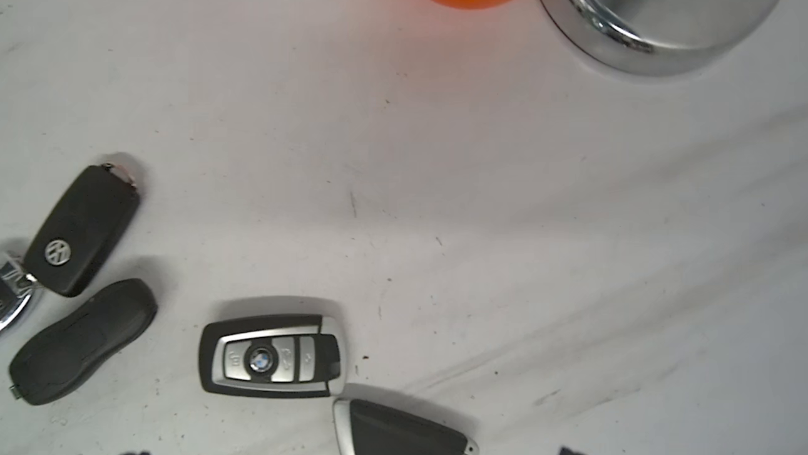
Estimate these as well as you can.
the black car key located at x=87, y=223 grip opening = 0.037 m.
